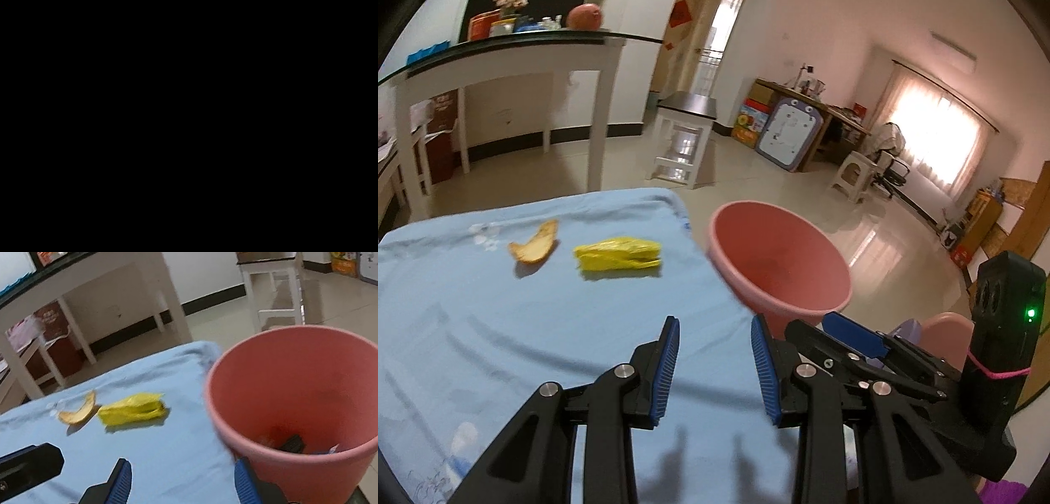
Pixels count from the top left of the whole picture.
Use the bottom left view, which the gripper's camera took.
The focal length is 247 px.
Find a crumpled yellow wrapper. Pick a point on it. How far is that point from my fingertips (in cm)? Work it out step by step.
Where the fingertips would meet: at (186, 468), depth: about 12.9 cm
Crumpled yellow wrapper: at (133, 410), depth: about 30.8 cm
Forward = object depth - fingertip depth = 30.8 - 12.9 = 17.9 cm
Right of the fingertips: about -6.7 cm
Down from the fingertips: about -2.4 cm
Total distance = sqrt(forward^2 + right^2 + down^2) = sqrt(17.9^2 + (-6.7)^2 + (-2.4)^2) = 19.3 cm
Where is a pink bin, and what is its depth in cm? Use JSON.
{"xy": [303, 390], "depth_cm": 34.9}
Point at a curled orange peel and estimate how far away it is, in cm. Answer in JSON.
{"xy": [80, 413], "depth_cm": 36.8}
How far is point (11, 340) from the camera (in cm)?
130.0
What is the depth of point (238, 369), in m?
0.32
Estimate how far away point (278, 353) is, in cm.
32.7
